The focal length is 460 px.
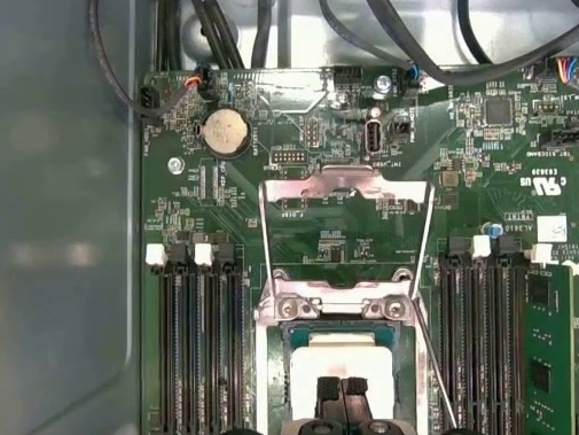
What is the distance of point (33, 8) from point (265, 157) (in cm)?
10.1

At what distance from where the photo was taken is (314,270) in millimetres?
203

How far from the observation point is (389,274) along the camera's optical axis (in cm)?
20.0

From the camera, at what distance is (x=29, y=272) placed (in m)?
0.138

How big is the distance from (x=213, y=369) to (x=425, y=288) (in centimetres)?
10.0

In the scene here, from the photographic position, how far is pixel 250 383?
0.202 metres

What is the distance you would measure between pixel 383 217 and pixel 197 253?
0.268 feet

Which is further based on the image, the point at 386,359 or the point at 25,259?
the point at 386,359

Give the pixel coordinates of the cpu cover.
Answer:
(347,183)

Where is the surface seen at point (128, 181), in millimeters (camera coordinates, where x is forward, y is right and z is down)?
(206, -71, -16)

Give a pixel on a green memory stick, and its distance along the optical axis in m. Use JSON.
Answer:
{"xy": [542, 354], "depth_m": 0.174}

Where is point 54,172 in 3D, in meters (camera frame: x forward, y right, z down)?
(0.151, -0.076, -0.014)

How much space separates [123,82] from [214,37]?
51mm

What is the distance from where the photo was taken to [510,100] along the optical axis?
7.81 inches

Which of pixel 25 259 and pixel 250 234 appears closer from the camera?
pixel 25 259

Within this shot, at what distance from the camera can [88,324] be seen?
17.1 centimetres

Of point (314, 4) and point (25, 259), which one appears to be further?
point (314, 4)

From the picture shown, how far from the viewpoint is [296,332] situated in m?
0.197

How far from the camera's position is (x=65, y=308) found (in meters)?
0.157
